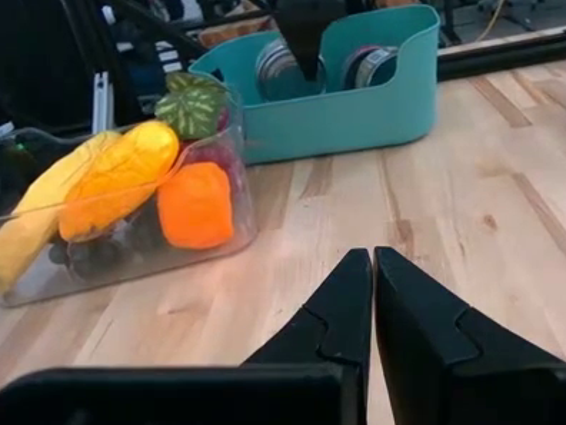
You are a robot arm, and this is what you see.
How much extra depth does point x=143, y=88 have over point x=423, y=132?
241 millimeters
How far back from the lens is point x=532, y=45?
657 millimeters
Is point x=539, y=42 nearer the camera than point x=52, y=417, or is it the reverse?
Point x=52, y=417
Between point x=539, y=42 and point x=143, y=88, what's the distance?
611 millimeters
